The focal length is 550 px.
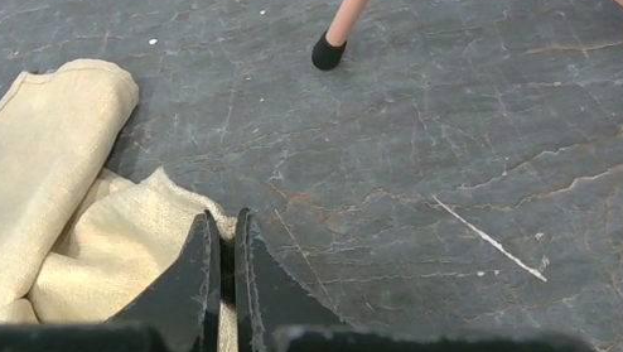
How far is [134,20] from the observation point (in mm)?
476

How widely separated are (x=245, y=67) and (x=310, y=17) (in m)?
0.065

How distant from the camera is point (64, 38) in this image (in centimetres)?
48.7

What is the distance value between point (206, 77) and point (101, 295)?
18.6 centimetres

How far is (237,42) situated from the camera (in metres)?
0.423

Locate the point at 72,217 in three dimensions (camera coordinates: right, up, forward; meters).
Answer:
(-0.158, -0.028, 0.343)

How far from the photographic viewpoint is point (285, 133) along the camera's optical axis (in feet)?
1.177

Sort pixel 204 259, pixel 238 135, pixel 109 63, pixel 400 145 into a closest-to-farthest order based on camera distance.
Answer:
pixel 204 259 < pixel 400 145 < pixel 238 135 < pixel 109 63

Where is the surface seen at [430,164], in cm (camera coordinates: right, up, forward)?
(6.6, 0.7, 32.2)

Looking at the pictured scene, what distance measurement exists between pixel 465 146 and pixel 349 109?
0.076 metres

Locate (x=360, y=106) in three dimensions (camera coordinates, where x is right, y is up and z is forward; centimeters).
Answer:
(3.0, 4.5, 35.8)

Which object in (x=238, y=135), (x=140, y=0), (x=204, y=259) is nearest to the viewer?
(x=204, y=259)

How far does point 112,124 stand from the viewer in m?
0.384

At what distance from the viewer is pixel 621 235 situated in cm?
27.8

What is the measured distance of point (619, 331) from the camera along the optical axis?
0.253 m

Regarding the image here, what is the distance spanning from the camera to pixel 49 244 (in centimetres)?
32.3

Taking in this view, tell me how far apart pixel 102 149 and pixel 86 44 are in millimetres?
156

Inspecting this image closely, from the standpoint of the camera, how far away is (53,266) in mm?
309

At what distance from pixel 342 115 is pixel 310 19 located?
0.340 feet

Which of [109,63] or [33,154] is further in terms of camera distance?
[109,63]

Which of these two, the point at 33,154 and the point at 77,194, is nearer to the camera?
the point at 77,194

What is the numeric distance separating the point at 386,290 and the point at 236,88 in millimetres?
188

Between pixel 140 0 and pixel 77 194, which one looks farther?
pixel 140 0
